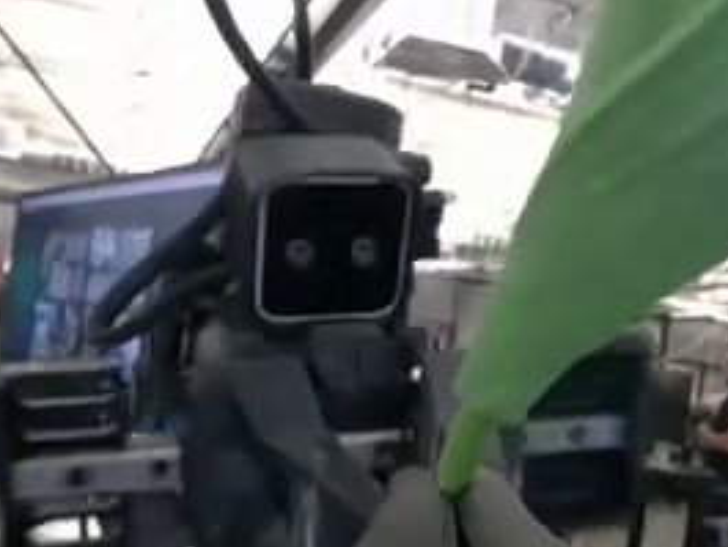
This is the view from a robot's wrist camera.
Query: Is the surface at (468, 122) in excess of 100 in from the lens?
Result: Yes
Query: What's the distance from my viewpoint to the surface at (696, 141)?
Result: ~3.5 in
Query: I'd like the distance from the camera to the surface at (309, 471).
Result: ~8.4 in
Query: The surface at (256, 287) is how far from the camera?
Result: ~9.7 in
